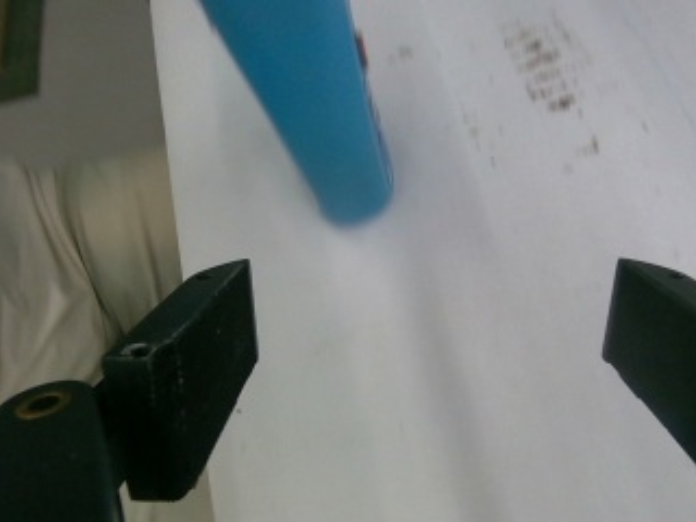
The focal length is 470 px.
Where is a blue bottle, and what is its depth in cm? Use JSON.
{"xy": [290, 38], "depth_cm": 13.5}
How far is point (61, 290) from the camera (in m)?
0.37
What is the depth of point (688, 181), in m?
0.25
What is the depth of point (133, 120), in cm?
116.1
